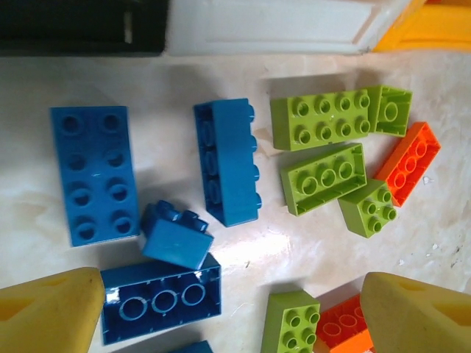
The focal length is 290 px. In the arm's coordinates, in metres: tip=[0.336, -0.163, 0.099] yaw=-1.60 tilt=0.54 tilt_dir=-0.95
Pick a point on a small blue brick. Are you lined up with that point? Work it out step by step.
Small blue brick: pixel (175, 235)
Going straight down, the gripper lands at: (186, 235)
Offset right in the picture ≈ -0.005 m
Offset up in the picture ≈ 0.001 m
Picture right, in the arm's axes = (cos(yaw), sin(yaw)) = (cos(-1.60), sin(-1.60)) = (-0.029, -1.000)
Picture up, in the arm's axes = (-sin(yaw), cos(yaw)) = (1.000, -0.029)
Move = offset right × picture right + offset up × picture up = -0.005 × (-0.029, -1.000) + 0.001 × (1.000, -0.029) = (0.001, 0.005) m
New position = tip + move = (0.336, -0.163) + (0.001, 0.005) = (0.337, -0.158) m
Length of the move = √(0.001² + 0.005²) = 0.005 m
Lined up (within 0.02 m)? 0.005 < 0.02, so yes
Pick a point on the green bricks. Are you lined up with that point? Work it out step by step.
Green bricks: pixel (319, 125)
Going straight down, the gripper lands at: (186, 235)
Offset right in the picture ≈ 0.087 m
Offset up in the picture ≈ 0.056 m
Picture right, in the arm's axes = (cos(yaw), sin(yaw)) = (cos(-1.60), sin(-1.60)) = (-0.029, -1.000)
Picture up, in the arm's axes = (-sin(yaw), cos(yaw)) = (1.000, -0.029)
Move = offset right × picture right + offset up × picture up = 0.087 × (-0.029, -1.000) + 0.056 × (1.000, -0.029) = (0.053, -0.089) m
New position = tip + move = (0.336, -0.163) + (0.053, -0.089) = (0.389, -0.252) m
Length of the move = √(0.053² + (-0.089)²) = 0.104 m
Lined up (within 0.02 m)? 0.104 ≥ 0.02, so no
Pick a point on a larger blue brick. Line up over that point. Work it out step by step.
Larger blue brick: pixel (160, 298)
Going straight down, the gripper lands at: (186, 235)
Offset right in the picture ≈ -0.010 m
Offset up in the picture ≈ -0.038 m
Picture right, in the arm's axes = (cos(yaw), sin(yaw)) = (cos(-1.60), sin(-1.60)) = (-0.029, -1.000)
Picture up, in the arm's axes = (-sin(yaw), cos(yaw)) = (1.000, -0.029)
Move = offset right × picture right + offset up × picture up = -0.010 × (-0.029, -1.000) + (-0.038) × (1.000, -0.029) = (-0.038, 0.011) m
New position = tip + move = (0.336, -0.163) + (-0.038, 0.011) = (0.298, -0.152) m
Length of the move = √((-0.038)² + 0.011²) = 0.040 m
Already lined up (within 0.02 m)? 0.040 ≥ 0.02, so no
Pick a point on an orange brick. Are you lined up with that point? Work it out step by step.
Orange brick: pixel (407, 162)
Going straight down, the gripper lands at: (186, 235)
Offset right in the picture ≈ 0.183 m
Offset up in the picture ≈ 0.030 m
Picture right, in the arm's axes = (cos(yaw), sin(yaw)) = (cos(-1.60), sin(-1.60)) = (-0.029, -1.000)
Picture up, in the arm's axes = (-sin(yaw), cos(yaw)) = (1.000, -0.029)
Move = offset right × picture right + offset up × picture up = 0.183 × (-0.029, -1.000) + 0.030 × (1.000, -0.029) = (0.025, -0.184) m
New position = tip + move = (0.336, -0.163) + (0.025, -0.184) = (0.361, -0.347) m
Length of the move = √(0.025² + (-0.184)²) = 0.186 m
Lined up (within 0.02 m)? 0.186 ≥ 0.02, so no
